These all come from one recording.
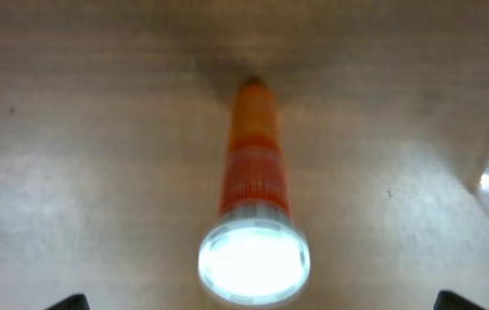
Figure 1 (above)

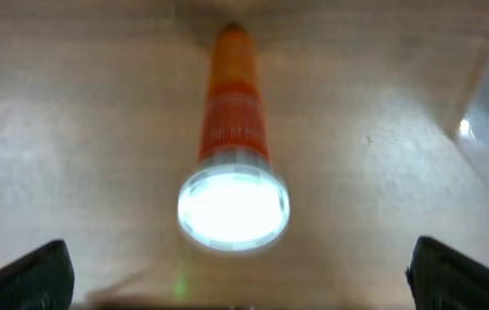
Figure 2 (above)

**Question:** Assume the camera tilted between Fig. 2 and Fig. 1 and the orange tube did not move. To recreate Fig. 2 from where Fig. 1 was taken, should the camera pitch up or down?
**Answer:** down

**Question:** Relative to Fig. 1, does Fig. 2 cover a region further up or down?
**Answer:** down

